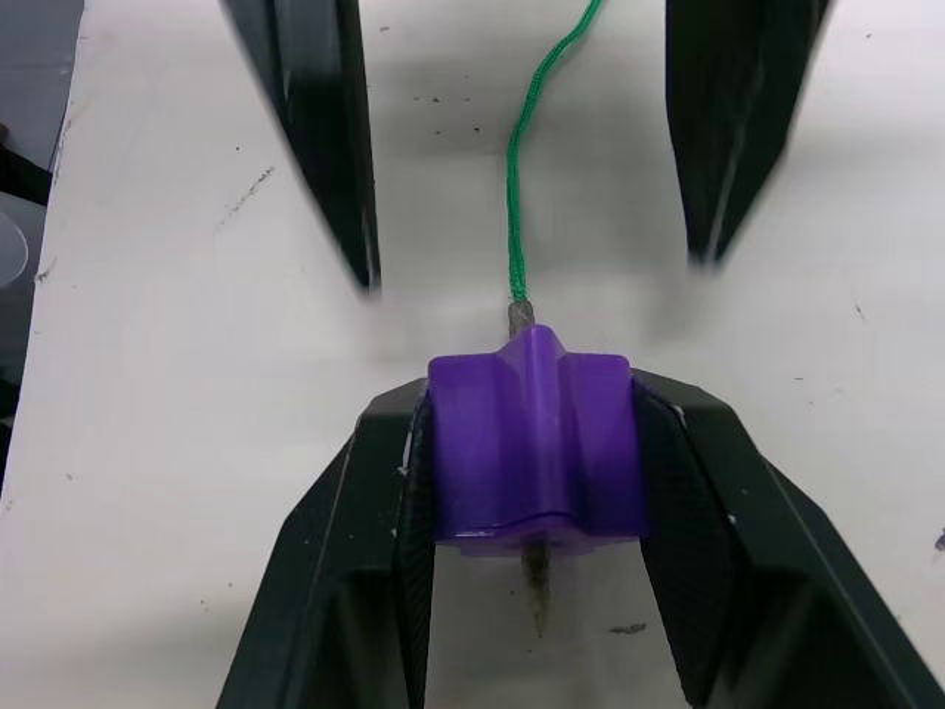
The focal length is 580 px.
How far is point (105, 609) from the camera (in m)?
0.092
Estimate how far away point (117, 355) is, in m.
0.110
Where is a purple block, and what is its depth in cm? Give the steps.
Pixel: (535, 443)
Edge pixels: (529, 327), (542, 539)
Apparent size = √((542 - 529)² + (539 - 327)²) = 212 px
Physical size ≈ 2.9 cm
Depth = focal length · physical size / apparent size = 580 · 2.9 / 212 = 7.9 cm
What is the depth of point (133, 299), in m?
0.116
